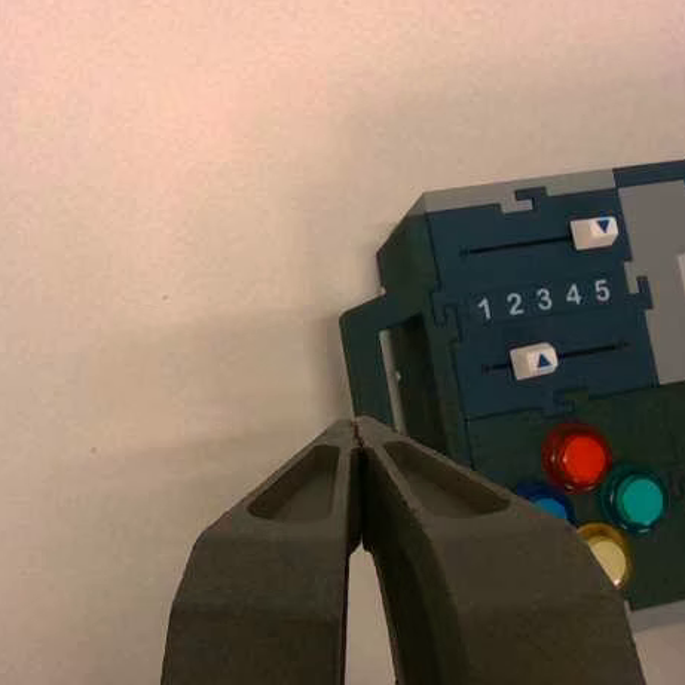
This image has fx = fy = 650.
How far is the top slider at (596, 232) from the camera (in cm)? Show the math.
Actual size ≈ 2.1 cm
Edge pixels: (572, 236), (620, 229)
Size in the image = √((620 - 572)² + (236 - 229)²) = 49 px
Depth = focal length · actual size / size in the image = 650 · 2.1 / 49 = 27.9 cm
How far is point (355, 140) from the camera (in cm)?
39.6
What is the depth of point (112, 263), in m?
0.371
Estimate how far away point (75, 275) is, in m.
0.368
